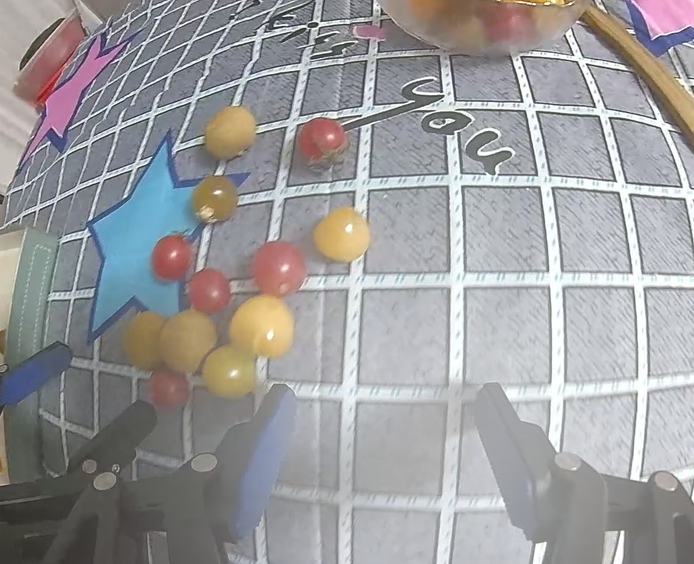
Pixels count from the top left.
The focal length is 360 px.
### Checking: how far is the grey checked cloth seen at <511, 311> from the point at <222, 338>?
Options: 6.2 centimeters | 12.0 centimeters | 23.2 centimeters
12.0 centimeters

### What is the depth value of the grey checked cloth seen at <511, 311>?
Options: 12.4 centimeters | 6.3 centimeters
12.4 centimeters

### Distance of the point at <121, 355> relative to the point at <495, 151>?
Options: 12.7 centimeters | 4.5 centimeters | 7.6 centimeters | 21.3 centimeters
21.3 centimeters

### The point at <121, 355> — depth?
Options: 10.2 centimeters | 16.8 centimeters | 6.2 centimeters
16.8 centimeters

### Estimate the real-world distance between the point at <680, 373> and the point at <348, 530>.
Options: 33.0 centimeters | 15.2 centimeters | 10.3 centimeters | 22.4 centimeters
15.2 centimeters

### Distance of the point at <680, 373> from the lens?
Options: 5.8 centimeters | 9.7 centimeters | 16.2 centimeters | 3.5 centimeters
9.7 centimeters

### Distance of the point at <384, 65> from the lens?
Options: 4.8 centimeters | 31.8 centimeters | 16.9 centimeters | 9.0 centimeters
16.9 centimeters

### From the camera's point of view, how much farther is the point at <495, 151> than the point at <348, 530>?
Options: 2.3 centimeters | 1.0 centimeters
2.3 centimeters

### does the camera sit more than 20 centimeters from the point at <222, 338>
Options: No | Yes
No

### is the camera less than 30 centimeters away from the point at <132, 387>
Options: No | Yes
Yes

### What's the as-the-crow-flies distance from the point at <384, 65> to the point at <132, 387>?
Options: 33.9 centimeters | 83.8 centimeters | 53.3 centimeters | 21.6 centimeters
21.6 centimeters

